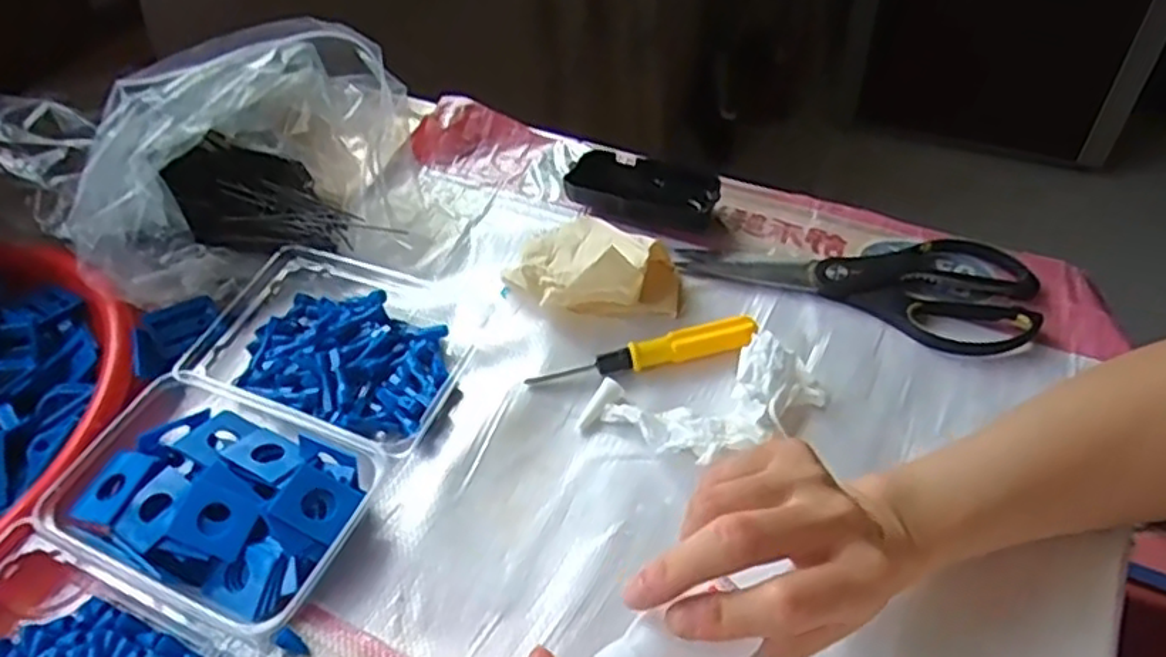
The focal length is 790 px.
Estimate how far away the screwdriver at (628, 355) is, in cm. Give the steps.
Edges: (525, 381), (758, 328)
True size across the line of sight ≈ 14.6 cm
Apparent size = √((758 - 525)² + (381 - 328)²) = 239 px
Depth = focal length × true size / apparent size = 790 × 14.6 / 239 = 48.3 cm
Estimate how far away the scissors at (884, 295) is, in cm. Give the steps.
Edges: (683, 271), (1032, 271)
True size across the line of sight ≈ 22.8 cm
Apparent size = 1032 - 683 = 349 px
Depth = focal length × true size / apparent size = 790 × 22.8 / 349 = 51.6 cm
